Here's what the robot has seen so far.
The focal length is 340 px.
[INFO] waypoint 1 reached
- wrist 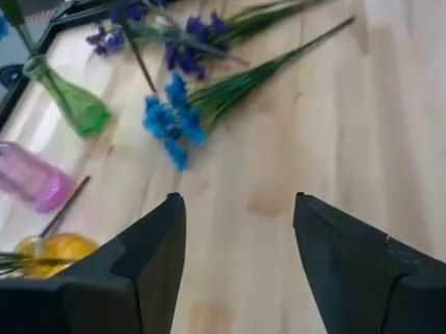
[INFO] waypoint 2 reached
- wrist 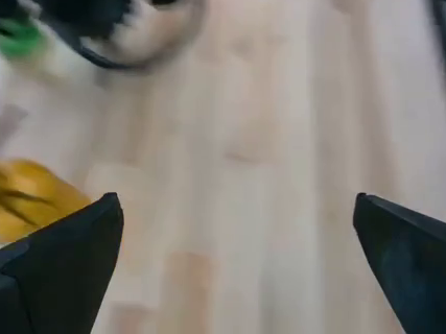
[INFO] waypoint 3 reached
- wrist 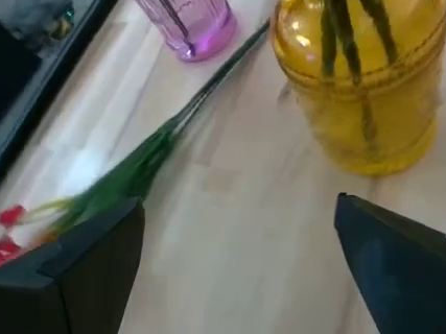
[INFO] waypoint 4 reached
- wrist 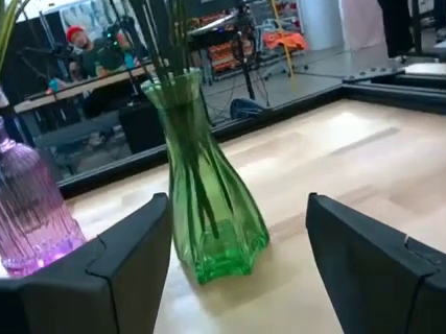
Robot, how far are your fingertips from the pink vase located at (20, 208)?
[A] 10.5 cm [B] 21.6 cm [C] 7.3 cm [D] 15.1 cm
B
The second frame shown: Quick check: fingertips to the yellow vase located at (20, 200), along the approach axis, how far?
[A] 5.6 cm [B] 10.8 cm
B
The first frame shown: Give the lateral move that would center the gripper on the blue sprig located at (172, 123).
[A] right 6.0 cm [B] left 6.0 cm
B
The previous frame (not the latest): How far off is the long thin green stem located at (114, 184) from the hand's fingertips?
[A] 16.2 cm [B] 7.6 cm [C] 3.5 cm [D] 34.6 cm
A
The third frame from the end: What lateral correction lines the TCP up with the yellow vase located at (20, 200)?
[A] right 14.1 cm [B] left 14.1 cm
B
